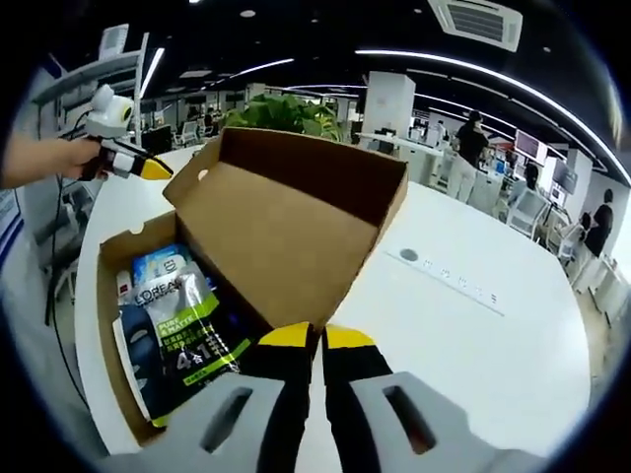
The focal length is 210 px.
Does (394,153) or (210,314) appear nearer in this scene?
(210,314)

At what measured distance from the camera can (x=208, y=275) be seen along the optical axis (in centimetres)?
21.8

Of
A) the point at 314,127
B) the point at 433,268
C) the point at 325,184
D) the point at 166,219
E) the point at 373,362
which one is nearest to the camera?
the point at 373,362

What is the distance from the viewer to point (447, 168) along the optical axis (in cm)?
226.6

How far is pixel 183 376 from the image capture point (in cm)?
11.0

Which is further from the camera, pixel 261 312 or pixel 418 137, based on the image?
pixel 418 137

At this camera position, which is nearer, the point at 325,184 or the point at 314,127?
the point at 325,184

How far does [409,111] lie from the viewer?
4.481 metres

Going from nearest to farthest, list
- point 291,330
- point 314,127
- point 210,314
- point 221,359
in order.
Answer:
point 291,330 → point 221,359 → point 210,314 → point 314,127

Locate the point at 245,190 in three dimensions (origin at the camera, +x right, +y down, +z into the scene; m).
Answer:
(-0.091, -0.054, 0.250)

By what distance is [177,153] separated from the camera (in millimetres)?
1114

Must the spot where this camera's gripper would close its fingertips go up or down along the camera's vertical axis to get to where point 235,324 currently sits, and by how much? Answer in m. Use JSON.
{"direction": "down", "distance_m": 0.027}

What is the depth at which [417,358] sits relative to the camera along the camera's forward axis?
8.06 inches

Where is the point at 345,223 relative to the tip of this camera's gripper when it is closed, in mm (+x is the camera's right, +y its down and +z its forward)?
(15, -64, 57)

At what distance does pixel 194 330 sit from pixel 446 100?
21.999 feet

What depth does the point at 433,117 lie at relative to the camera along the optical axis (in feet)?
16.074

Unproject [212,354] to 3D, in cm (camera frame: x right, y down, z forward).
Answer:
(-8.6, 10.0, 13.5)

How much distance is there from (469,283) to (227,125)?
720 mm

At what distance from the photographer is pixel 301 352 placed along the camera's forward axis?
77 millimetres

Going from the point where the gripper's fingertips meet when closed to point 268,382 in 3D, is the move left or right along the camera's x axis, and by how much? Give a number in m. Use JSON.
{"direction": "left", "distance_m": 0.027}

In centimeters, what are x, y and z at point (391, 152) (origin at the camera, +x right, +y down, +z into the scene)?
(164.6, -177.6, 409.9)

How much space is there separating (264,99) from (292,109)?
8.1 centimetres

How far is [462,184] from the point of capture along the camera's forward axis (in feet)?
6.637

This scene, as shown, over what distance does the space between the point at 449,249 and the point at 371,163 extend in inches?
14.76

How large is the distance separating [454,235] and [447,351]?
0.368 meters

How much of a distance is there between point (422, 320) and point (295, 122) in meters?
0.536

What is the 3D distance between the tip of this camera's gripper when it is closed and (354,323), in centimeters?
14.5
